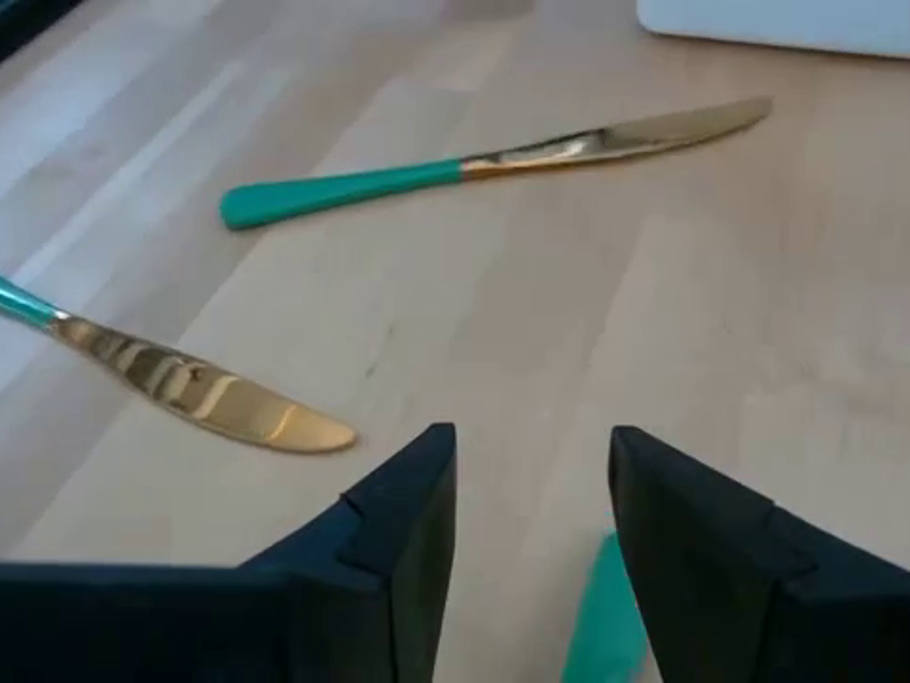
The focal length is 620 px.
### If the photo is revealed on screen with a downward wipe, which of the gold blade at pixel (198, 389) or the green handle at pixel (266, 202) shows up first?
the green handle

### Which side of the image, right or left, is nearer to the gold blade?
left

